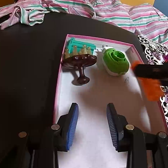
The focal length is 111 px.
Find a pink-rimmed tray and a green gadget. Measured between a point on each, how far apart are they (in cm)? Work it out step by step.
Pink-rimmed tray: pixel (60, 75), depth ~ 18.7 cm
Green gadget: pixel (115, 61), depth ~ 21.5 cm
Offset in the image plane ~ 10.5 cm
Depth offset = 21.5 - 18.7 = 2.8 cm
Straight-line distance = sqrt(offset in the image plane**2 + depth offset**2) = sqrt(10.5**2 + 2.8**2) = 10.9 cm
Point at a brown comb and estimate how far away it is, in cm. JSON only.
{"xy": [80, 62], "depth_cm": 18.5}
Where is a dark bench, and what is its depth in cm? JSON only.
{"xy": [4, 77], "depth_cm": 17.4}
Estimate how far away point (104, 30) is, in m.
0.38
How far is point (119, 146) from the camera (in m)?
0.06
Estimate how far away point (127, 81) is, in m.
0.24
